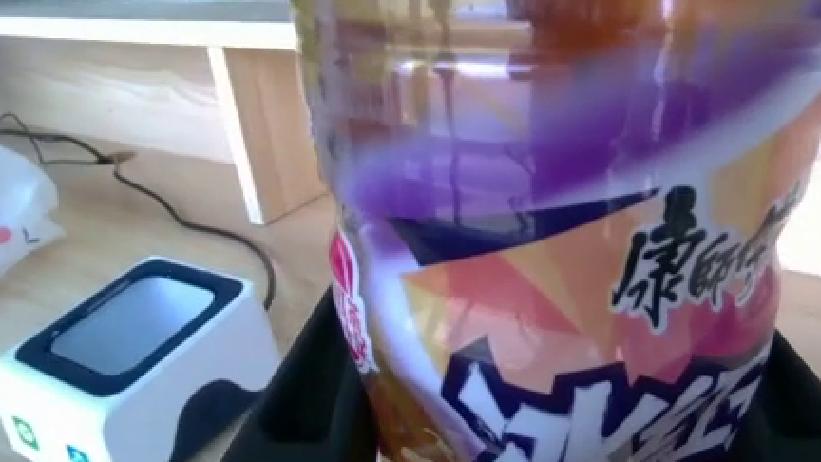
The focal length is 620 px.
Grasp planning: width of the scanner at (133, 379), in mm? 142 mm.
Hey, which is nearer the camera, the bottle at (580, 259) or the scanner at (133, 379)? The bottle.
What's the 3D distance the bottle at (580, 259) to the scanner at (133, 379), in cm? 28.6 cm.
